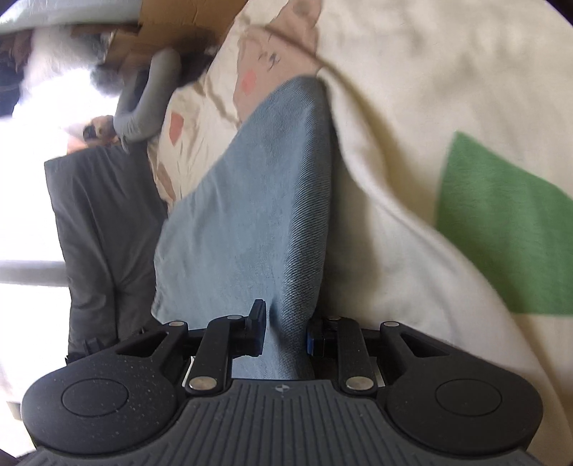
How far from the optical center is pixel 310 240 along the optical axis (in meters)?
0.115

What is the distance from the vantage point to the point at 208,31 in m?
0.492

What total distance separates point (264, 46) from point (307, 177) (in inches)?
8.12

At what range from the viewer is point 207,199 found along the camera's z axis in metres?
0.244

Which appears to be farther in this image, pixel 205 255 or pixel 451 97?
pixel 205 255

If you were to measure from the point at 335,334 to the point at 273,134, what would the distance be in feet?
0.391

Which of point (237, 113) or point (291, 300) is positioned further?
point (237, 113)

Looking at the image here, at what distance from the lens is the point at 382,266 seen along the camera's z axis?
0.372 feet

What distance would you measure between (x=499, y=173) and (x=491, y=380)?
0.218 feet

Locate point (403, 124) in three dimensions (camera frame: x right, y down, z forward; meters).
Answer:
(0.053, -0.052, 0.100)

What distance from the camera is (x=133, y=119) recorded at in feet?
1.808

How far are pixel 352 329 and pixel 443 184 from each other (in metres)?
0.064

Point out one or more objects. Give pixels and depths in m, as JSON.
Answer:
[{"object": "denim", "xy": [251, 215], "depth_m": 0.177}, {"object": "sheet", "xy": [412, 107], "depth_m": 0.095}]

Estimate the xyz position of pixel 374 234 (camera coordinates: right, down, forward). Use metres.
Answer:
(0.042, -0.004, 0.118)

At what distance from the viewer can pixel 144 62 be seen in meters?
0.557

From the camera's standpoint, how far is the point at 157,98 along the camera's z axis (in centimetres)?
51.7

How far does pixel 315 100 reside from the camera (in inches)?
4.91

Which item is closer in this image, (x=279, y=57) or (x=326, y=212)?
(x=326, y=212)
